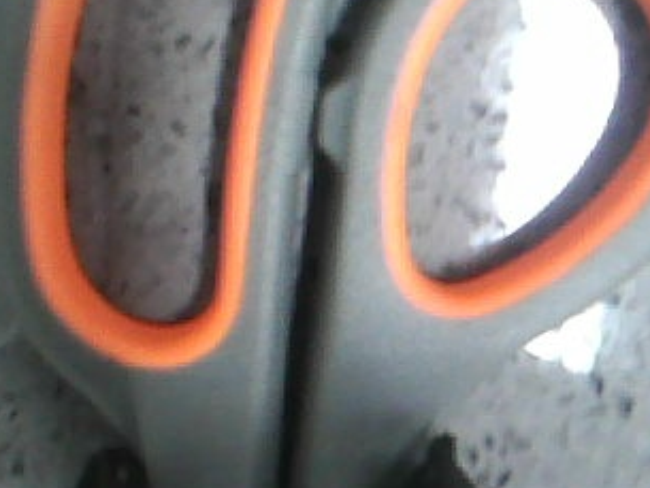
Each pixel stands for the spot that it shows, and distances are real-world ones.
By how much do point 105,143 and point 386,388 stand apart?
0.044 metres

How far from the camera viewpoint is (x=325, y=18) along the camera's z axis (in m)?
0.120

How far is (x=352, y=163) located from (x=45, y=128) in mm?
35

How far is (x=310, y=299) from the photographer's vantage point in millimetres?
125

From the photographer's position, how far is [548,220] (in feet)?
0.408

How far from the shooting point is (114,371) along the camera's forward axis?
122 millimetres

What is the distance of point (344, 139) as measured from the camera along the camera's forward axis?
121 millimetres

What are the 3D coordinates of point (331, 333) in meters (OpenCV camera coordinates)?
(0.001, 0.011, 0.123)

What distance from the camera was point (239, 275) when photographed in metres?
0.122

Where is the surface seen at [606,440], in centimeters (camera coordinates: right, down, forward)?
(3.4, 2.4, 12.9)

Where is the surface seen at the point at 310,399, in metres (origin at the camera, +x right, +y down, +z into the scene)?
(-0.002, 0.018, 0.125)

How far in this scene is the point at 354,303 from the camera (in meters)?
0.122

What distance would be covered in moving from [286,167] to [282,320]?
1.8cm

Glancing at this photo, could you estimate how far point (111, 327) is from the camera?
0.121m

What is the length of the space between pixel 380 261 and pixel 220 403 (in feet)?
0.083

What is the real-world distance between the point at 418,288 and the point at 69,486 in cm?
4.9

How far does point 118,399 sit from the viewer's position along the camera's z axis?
12.2 centimetres

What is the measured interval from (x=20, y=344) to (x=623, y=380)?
2.84 inches
